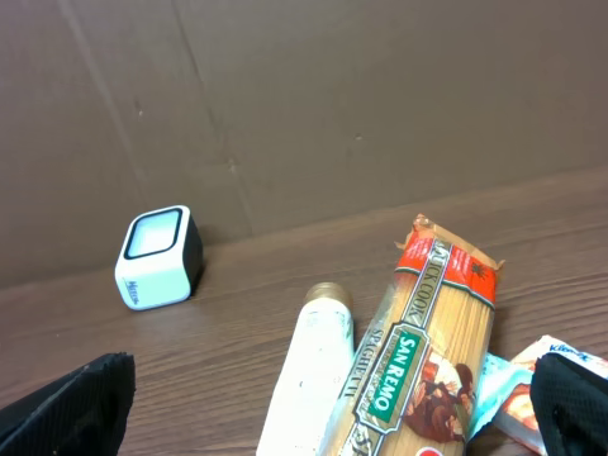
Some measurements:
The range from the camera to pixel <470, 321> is 28.3 cm.
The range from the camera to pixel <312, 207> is 63.6 cm.
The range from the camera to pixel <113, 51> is 56.5 cm.
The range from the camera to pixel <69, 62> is 57.8 cm.
